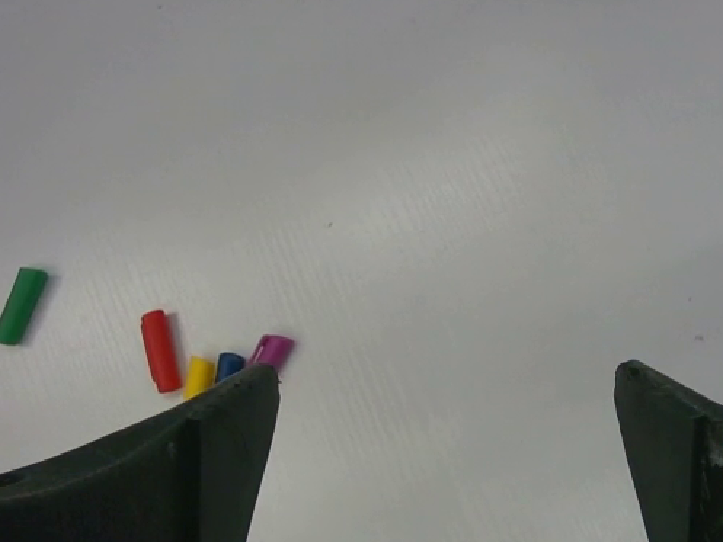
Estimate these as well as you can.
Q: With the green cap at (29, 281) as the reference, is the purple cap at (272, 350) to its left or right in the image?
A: right
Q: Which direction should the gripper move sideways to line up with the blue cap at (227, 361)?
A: left
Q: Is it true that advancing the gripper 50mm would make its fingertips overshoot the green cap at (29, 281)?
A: nope
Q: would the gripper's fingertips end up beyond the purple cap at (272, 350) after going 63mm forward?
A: nope
